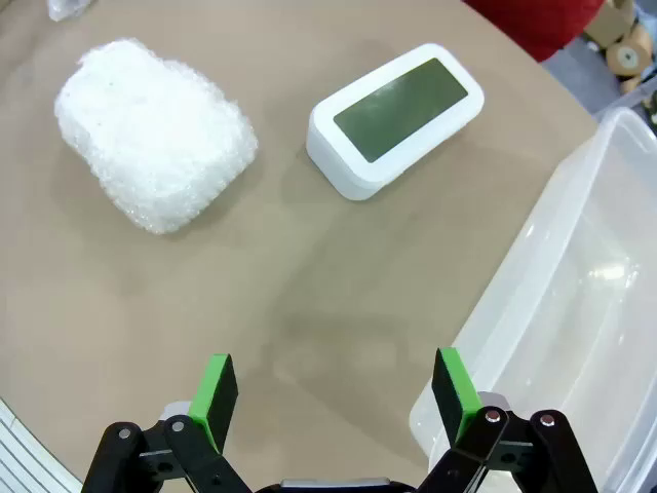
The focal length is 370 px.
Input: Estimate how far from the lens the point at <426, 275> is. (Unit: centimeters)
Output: Maybe 28.0 cm.
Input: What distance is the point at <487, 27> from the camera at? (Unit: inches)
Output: I'd estimate 13.2 in.
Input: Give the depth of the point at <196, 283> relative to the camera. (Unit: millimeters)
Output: Depth: 254 mm.
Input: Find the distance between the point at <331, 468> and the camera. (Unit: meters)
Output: Roughly 0.248 m from the viewpoint.
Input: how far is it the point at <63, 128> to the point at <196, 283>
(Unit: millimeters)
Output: approx 152 mm
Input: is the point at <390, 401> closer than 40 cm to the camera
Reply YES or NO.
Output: YES
